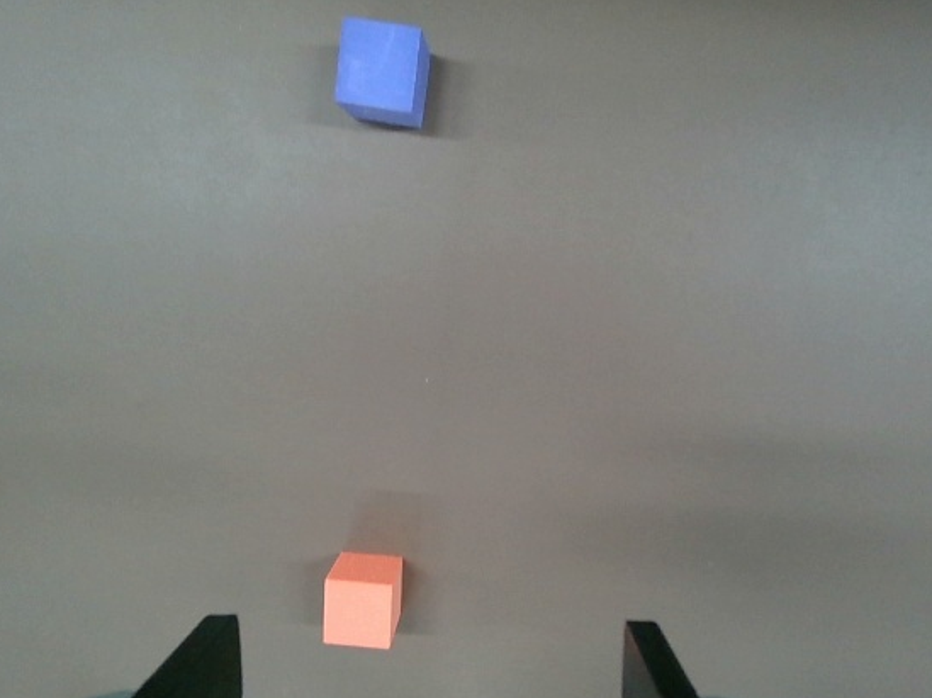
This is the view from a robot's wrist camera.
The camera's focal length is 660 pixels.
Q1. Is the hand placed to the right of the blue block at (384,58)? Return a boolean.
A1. True

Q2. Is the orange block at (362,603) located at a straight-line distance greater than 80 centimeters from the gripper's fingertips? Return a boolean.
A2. False

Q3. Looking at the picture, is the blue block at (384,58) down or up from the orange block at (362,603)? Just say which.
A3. up

